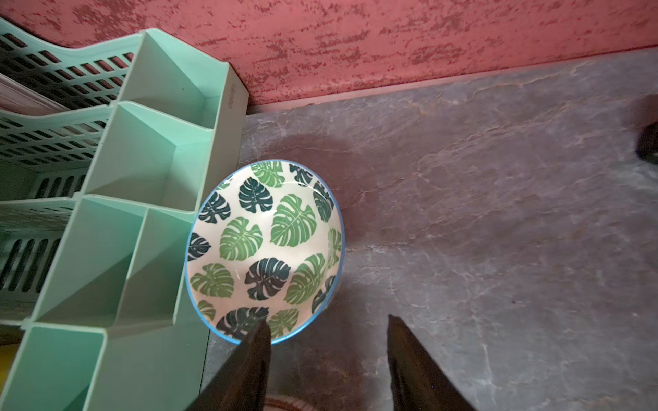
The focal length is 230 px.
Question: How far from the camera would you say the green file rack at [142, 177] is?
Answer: Around 21.5 centimetres.

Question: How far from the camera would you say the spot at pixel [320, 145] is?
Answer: Around 24.3 centimetres.

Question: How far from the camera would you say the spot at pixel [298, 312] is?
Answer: Around 15.7 centimetres.

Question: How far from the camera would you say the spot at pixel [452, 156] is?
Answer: Around 20.8 centimetres.

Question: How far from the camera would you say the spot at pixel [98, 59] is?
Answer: Around 25.7 centimetres.

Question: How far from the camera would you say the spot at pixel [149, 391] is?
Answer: Around 15.0 centimetres.

